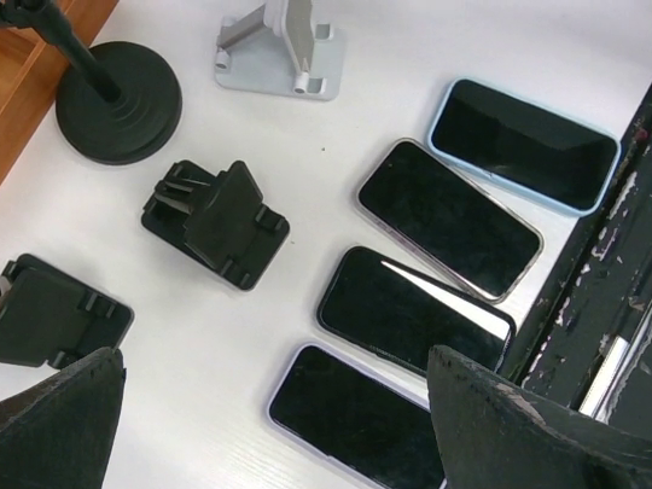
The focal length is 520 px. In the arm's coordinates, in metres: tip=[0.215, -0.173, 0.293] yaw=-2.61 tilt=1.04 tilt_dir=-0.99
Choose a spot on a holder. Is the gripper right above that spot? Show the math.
Holder: at (52, 319)
Spot straight below the gripper: (305, 368)
Error right in the image ≈ -0.183 m
Error up in the image ≈ 0.037 m
Image right, in the arm's axes = (cos(yaw), sin(yaw)) = (cos(-2.61), sin(-2.61)) = (-0.862, -0.507)
Image up, in the arm's axes = (-sin(yaw), cos(yaw)) = (0.507, -0.862)
Move = error right × image right + error up × image up = -0.183 × (-0.862, -0.507) + 0.037 × (0.507, -0.862) = (0.177, 0.061) m
New position = tip + move = (0.215, -0.173) + (0.177, 0.061) = (0.392, -0.112) m
Length of the move = √(0.177² + 0.061²) = 0.187 m
Lined up (within 0.02 m)? 0.187 ≥ 0.02, so no
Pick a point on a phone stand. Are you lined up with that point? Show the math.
Phone stand: at (209, 216)
Spot straight below the gripper: (305, 368)
Error right in the image ≈ -0.060 m
Error up in the image ≈ 0.100 m
Image right, in the arm's axes = (cos(yaw), sin(yaw)) = (cos(-2.61), sin(-2.61)) = (-0.862, -0.507)
Image up, in the arm's axes = (-sin(yaw), cos(yaw)) = (0.507, -0.862)
Move = error right × image right + error up × image up = -0.060 × (-0.862, -0.507) + 0.100 × (0.507, -0.862) = (0.102, -0.056) m
New position = tip + move = (0.215, -0.173) + (0.102, -0.056) = (0.317, -0.229) m
Length of the move = √(0.102² + (-0.056)²) = 0.116 m
Lined up (within 0.02 m)? 0.116 ≥ 0.02, so no
